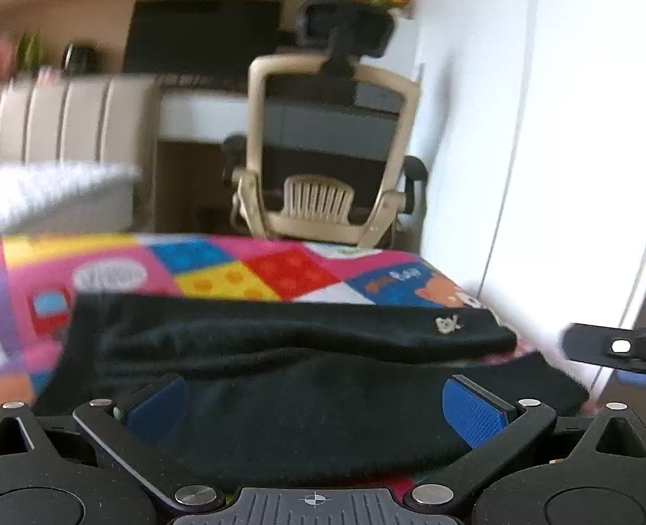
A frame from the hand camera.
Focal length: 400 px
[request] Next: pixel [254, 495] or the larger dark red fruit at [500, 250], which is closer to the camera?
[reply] I can't answer that: there isn't a larger dark red fruit in the photo.
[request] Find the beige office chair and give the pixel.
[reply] [333, 140]
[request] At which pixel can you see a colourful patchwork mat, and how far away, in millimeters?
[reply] [216, 270], 475 millimeters
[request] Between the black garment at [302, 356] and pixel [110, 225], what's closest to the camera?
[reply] That would be the black garment at [302, 356].
